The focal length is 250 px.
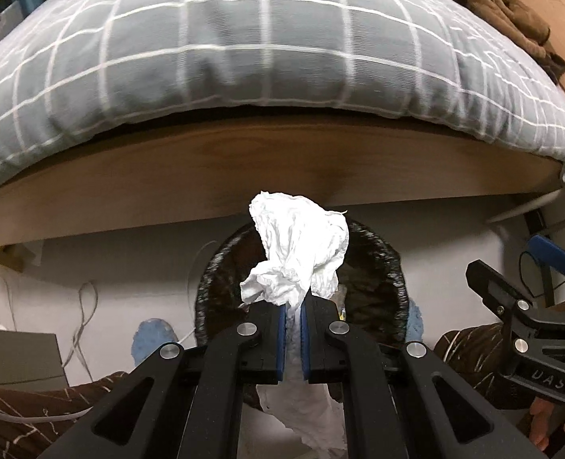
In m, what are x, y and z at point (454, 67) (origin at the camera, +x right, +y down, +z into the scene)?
(0.132, -0.125, 0.123)

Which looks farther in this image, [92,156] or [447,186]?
[447,186]

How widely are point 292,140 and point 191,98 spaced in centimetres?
9.6

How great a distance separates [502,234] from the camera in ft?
2.198

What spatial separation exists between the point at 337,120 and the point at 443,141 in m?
0.132

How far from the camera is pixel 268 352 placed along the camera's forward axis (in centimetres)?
7.2

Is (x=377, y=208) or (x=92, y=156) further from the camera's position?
(x=377, y=208)

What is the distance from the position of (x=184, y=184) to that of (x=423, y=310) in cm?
63.4

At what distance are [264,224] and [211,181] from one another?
0.121 meters

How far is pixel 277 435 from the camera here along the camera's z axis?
41.5 centimetres

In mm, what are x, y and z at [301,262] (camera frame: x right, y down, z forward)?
(9, 16, 117)

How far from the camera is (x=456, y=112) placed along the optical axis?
5.80 inches

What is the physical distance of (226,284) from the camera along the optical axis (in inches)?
13.39

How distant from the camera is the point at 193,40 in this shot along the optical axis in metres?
0.096

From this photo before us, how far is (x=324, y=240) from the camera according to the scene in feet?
0.440

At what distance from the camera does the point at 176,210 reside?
27.8cm

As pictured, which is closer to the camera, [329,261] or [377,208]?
[329,261]

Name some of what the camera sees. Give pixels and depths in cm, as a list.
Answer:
- crumpled white tissue (299, 251): 12.2 cm
- grey checked duvet (253, 49): 10.5 cm
- black-lined trash bin (377, 281): 34.3 cm
